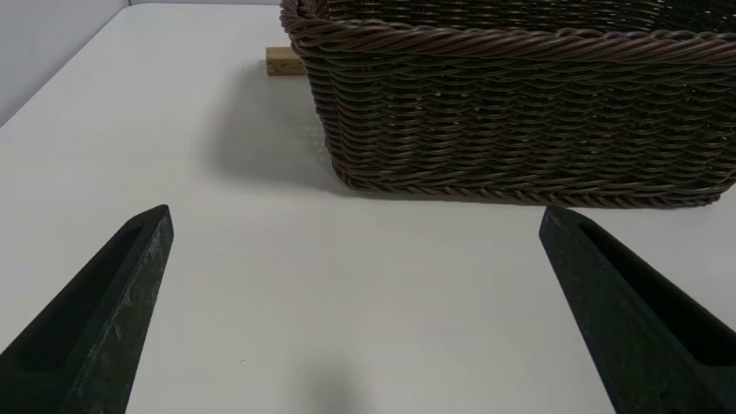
**Question:** What distance separates the surface at (323, 373) from the camera? Use inches. A rough figure will do.
**Answer:** 9 in

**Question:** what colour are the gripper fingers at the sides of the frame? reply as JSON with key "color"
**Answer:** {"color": "black"}

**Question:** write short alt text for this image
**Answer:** Wrist-camera view of a dark woven basket on a pale tabletop, with a small wooden piece partly hidden behind it.

**Question:** Report the depth value at the surface at (469, 162). Use inches. A rough figure will do.
**Answer:** 12 in

**Question:** Which is nearer in depth, the surface at (513, 6) or the brown basket at (542, 44)?
**Answer:** the brown basket at (542, 44)

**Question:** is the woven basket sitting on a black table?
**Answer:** No, the surface under the basket is white.

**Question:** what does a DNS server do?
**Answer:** It translates domain names into IP addresses so computers can find each other on a network.

